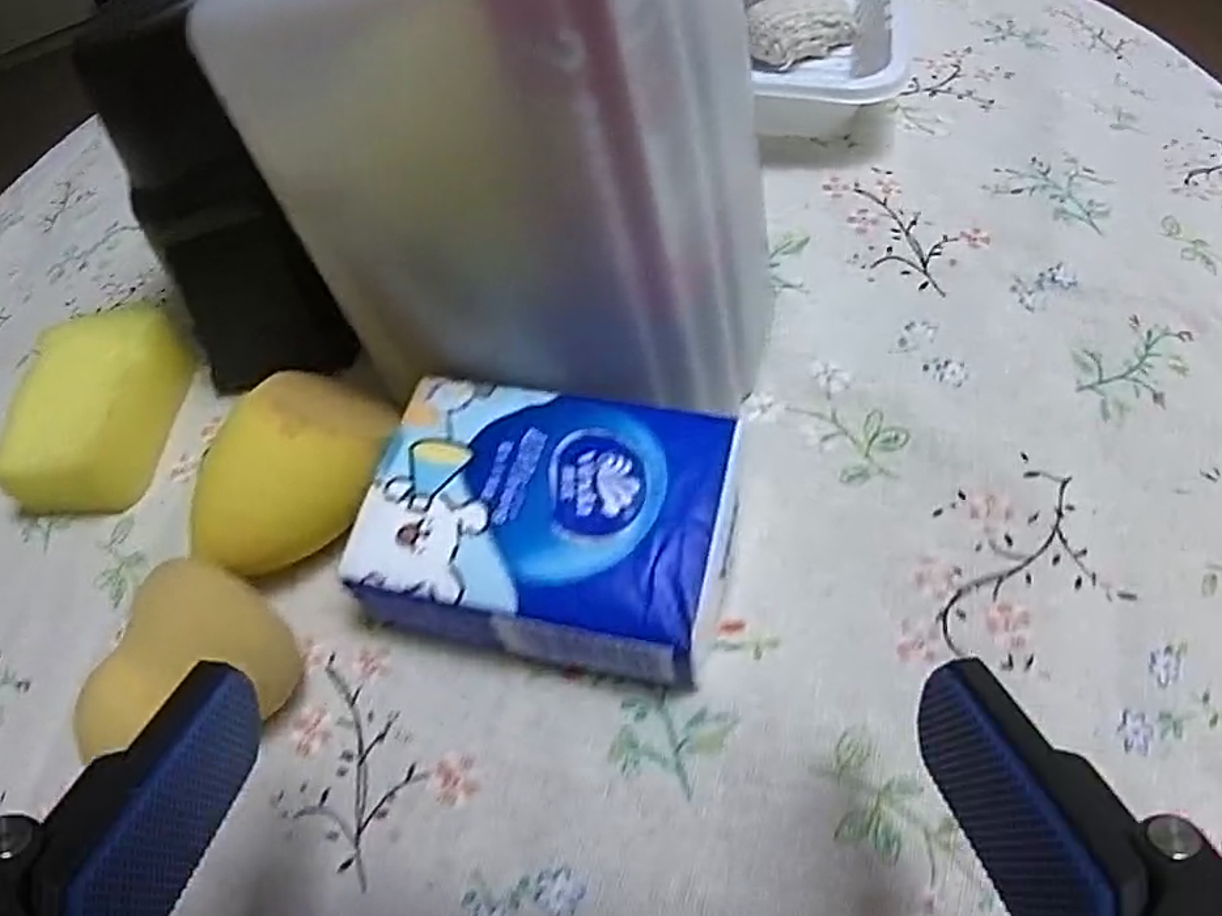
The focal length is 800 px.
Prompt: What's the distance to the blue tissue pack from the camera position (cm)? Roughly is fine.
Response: 15 cm.

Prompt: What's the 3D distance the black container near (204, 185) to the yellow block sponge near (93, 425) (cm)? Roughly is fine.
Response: 8 cm.

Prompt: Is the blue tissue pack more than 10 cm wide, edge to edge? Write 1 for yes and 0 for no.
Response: 0

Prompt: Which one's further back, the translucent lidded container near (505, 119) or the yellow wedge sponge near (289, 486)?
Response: The yellow wedge sponge.

